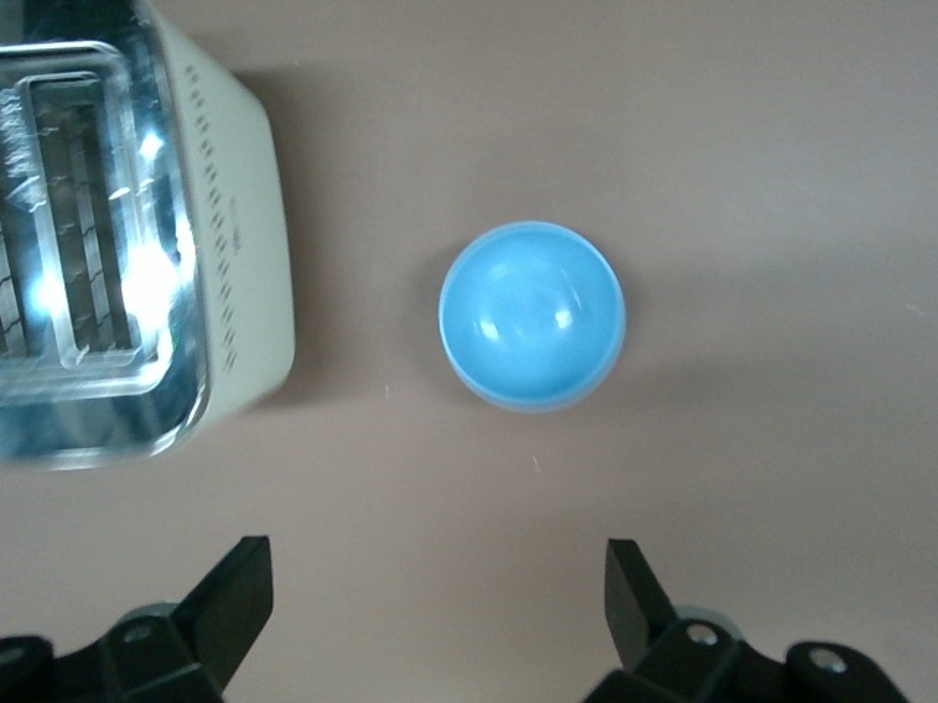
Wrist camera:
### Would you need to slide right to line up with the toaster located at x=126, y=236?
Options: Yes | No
No

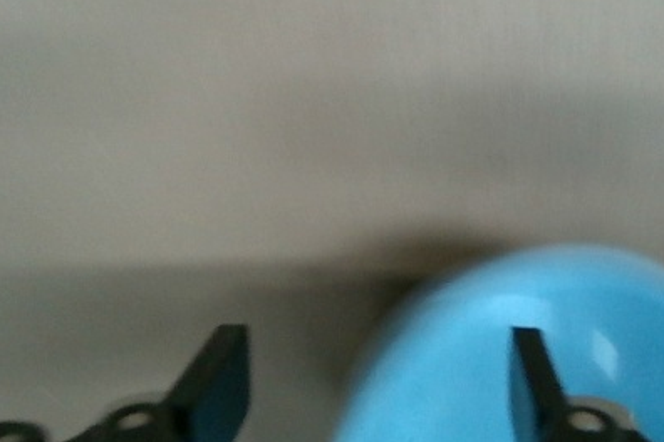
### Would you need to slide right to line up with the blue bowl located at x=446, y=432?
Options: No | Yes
Yes

